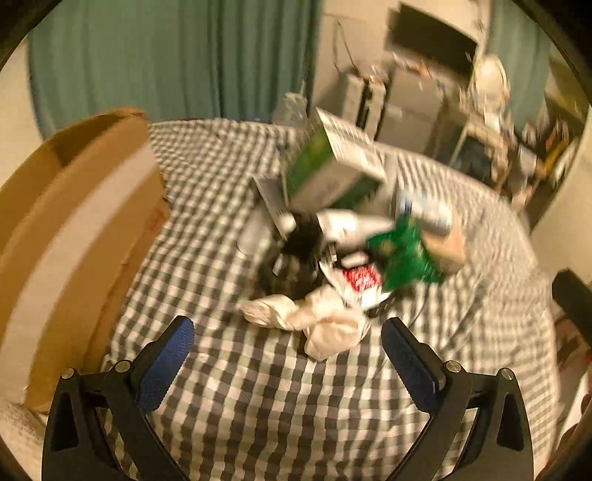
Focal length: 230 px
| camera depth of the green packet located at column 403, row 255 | 20.6 centimeters |
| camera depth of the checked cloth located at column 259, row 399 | 15.4 centimeters |
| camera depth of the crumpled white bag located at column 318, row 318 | 16.7 centimeters |
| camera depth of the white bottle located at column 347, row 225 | 22.4 centimeters |
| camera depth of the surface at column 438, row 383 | 5.5 centimeters |
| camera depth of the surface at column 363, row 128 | 135.3 centimeters |
